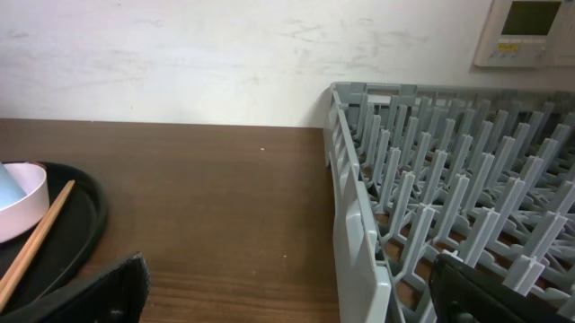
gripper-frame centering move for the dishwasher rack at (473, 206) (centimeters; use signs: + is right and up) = (23.5, -13.2)
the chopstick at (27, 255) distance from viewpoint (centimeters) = 29.0
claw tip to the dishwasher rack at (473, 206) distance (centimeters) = 35.8
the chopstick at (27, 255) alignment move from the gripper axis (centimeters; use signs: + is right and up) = (-25.9, -13.6)
